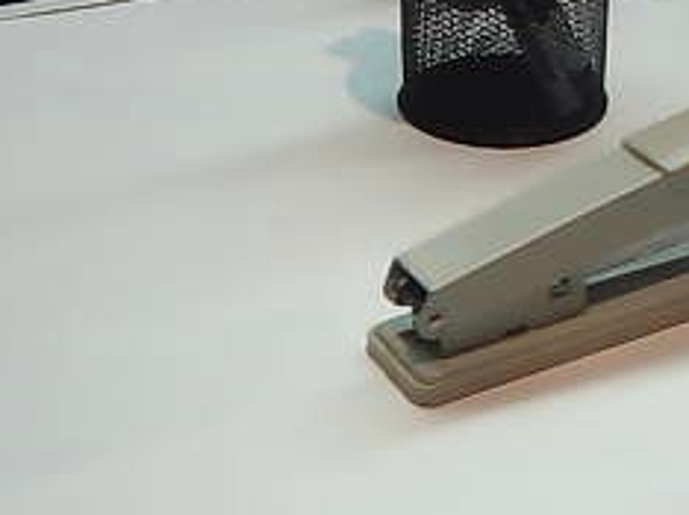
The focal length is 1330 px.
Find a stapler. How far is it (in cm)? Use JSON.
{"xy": [610, 225], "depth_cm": 37.8}
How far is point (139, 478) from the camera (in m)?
0.34
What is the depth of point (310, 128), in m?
0.51
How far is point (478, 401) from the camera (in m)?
0.37
